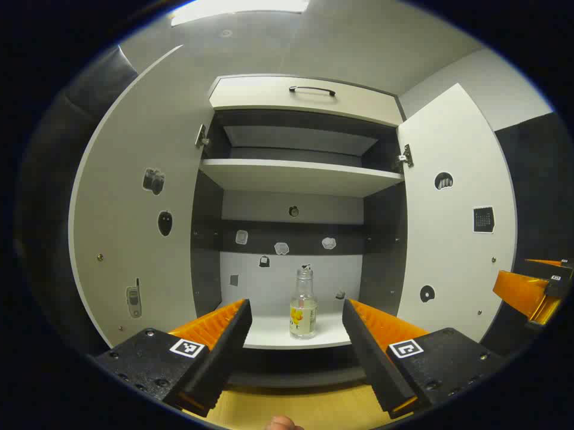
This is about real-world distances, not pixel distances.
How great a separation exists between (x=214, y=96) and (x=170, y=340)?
0.53 meters

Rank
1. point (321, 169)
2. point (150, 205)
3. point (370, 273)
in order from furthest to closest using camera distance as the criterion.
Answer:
point (370, 273) → point (321, 169) → point (150, 205)

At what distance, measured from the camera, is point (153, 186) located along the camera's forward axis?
0.21 metres

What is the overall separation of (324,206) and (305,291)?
0.33 metres

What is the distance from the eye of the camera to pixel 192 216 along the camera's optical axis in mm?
365

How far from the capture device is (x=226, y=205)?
2.016 feet

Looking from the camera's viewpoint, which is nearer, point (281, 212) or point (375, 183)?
point (375, 183)

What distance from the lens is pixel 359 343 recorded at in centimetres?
8.7

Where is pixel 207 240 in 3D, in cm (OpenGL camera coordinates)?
(-20.9, -7.4, -46.5)

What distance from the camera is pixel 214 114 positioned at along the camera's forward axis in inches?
15.16

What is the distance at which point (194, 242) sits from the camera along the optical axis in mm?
376

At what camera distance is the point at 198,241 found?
406 mm

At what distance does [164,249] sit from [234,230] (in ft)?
1.19

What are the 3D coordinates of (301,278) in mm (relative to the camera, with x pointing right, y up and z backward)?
(30, -152, -386)

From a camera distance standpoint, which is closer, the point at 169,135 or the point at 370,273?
the point at 169,135

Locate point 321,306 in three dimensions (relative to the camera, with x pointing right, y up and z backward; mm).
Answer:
(112, -351, -568)

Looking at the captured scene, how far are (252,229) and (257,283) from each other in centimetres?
20.2

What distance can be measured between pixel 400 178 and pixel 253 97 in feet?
1.36

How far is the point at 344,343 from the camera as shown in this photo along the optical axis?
336mm

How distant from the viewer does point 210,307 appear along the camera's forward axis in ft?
1.42

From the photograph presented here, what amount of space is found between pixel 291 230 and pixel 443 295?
1.552 feet

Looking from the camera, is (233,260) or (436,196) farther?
(233,260)

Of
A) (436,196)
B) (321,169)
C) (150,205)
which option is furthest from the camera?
(321,169)
